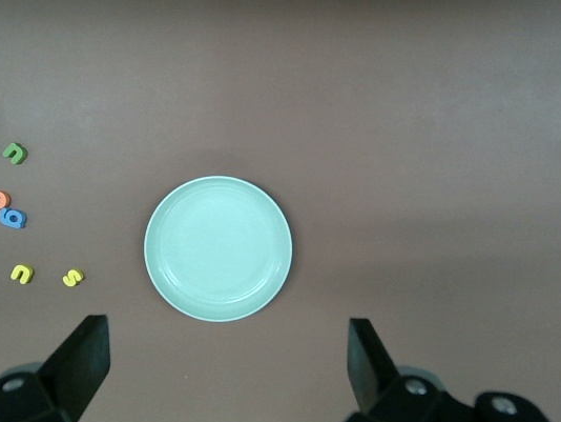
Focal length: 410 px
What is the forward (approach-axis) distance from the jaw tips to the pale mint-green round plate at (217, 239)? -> Close to 397 mm.
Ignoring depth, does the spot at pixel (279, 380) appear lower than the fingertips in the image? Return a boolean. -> True.
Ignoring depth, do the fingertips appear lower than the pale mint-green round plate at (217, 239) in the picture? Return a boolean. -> True.
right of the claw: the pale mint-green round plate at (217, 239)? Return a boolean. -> false
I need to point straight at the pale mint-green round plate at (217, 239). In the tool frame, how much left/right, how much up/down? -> Move the gripper 42 mm to the left and 71 mm down.
